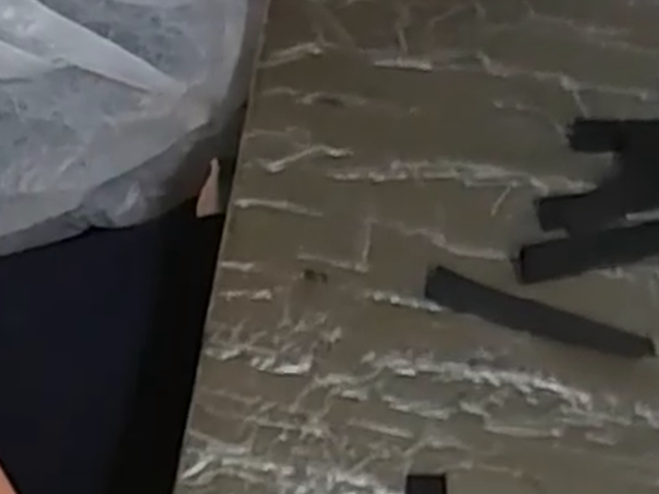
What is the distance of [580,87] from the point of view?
1.579ft

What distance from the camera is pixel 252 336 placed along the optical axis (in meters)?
0.410

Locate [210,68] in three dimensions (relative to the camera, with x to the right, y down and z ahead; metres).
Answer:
(-0.061, -0.093, 0.493)

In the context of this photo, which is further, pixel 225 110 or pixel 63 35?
pixel 225 110

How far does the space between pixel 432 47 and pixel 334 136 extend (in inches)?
2.86

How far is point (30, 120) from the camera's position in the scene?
457mm

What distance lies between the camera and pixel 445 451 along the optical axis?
40.3cm

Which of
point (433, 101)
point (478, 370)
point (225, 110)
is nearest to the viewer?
point (478, 370)

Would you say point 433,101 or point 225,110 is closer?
point 433,101

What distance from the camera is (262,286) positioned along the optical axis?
1.379 feet

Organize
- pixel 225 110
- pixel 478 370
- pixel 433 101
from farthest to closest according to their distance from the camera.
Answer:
pixel 225 110, pixel 433 101, pixel 478 370

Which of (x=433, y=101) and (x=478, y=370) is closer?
(x=478, y=370)

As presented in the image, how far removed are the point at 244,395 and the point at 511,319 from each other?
119 mm

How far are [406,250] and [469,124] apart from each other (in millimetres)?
73

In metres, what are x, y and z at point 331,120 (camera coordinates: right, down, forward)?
(0.001, -0.059, 0.456)

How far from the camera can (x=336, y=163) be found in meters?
0.448

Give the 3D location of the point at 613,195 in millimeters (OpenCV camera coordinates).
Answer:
(124, -25, 464)

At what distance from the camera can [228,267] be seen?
0.421 metres

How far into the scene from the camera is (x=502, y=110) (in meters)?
0.470

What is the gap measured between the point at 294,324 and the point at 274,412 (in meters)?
0.038

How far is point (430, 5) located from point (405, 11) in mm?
13

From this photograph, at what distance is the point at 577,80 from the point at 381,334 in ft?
0.534

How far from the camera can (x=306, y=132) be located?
0.451 metres
